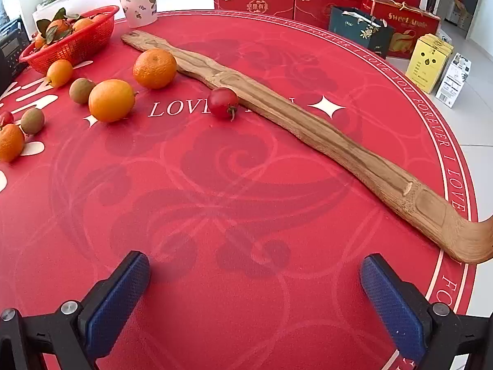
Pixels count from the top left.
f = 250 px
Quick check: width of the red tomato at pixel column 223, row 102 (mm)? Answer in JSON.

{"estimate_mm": 19}

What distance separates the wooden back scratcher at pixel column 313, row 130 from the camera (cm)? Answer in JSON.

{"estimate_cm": 15.3}

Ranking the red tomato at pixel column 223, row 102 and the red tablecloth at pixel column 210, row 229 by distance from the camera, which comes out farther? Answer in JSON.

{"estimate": "red tomato"}

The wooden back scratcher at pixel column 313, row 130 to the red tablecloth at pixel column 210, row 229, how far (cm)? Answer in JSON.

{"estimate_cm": 8.6}

